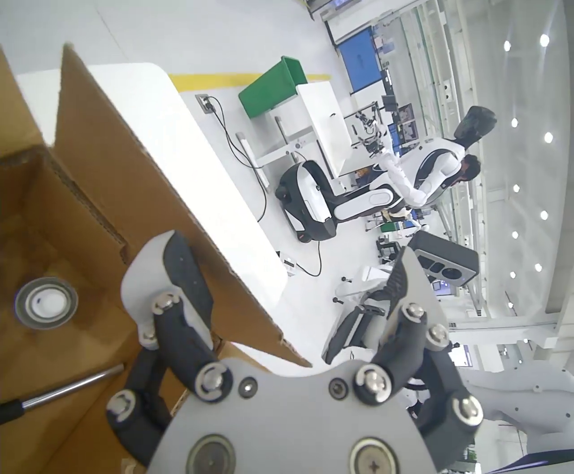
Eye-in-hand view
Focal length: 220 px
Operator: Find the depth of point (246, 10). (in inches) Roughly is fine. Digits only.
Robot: 83
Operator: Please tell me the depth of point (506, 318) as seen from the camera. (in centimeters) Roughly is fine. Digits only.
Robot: 567
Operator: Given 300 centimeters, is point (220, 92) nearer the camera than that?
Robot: yes
